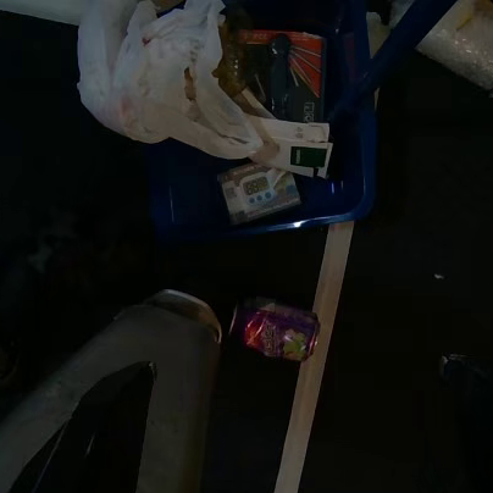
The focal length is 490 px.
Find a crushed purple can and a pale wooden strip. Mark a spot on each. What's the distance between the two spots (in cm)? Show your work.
Crushed purple can: at (278, 330), depth ≈ 58.0 cm
Pale wooden strip: at (338, 234), depth ≈ 62.1 cm
Difference across the image ≈ 14.1 cm
Depth difference = 62.1 - 58.0 = 4.1 cm
Total distance = √(difference across the image² + depth difference²) = √(14.1² + 4.1²) = 14.7 cm
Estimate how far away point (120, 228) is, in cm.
64.2
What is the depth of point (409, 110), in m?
0.607
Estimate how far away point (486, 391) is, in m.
0.089
